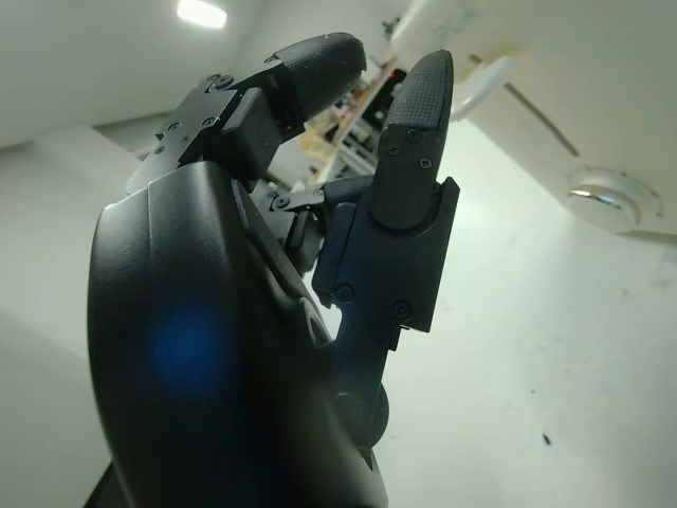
Relative to the camera, the surface at <77, 475> sits at a depth of 1.7 m.
Measured from the camera, the surface at <72, 223> is 2.2 m away.
The straight-line distance between the surface at <72, 223> and the surface at <77, 475> is 1.6 m.
The surface at <106, 29> is at a depth of 2.0 m.
Of the two, the surface at <344, 18> and the surface at <536, 311>, the farther is the surface at <344, 18>.
The distance from the camera to the surface at <288, 31> is 3.3 m.
